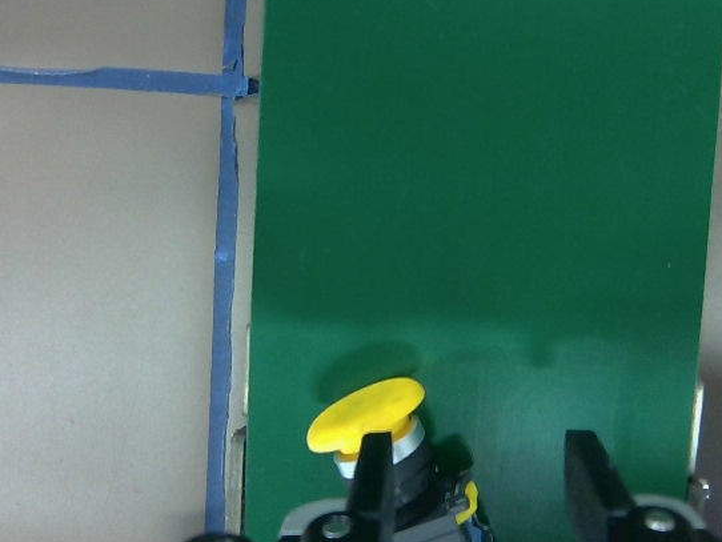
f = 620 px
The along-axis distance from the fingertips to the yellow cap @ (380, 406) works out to 39 mm.
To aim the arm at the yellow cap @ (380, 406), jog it 29 mm left and 2 mm up.
